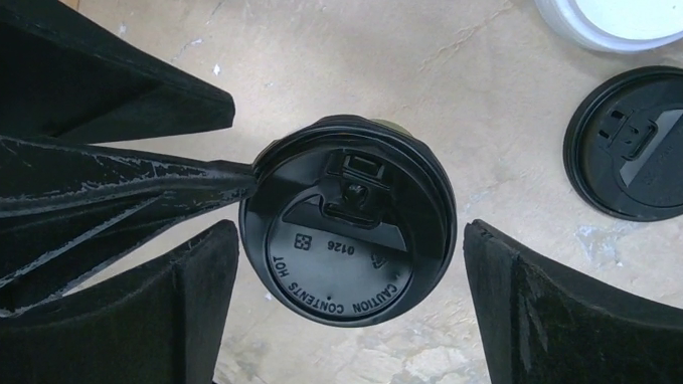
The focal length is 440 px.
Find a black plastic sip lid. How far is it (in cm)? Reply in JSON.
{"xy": [653, 132], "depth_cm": 23.7}
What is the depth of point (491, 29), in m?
0.25
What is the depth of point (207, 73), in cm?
28.9
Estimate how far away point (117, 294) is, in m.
0.08
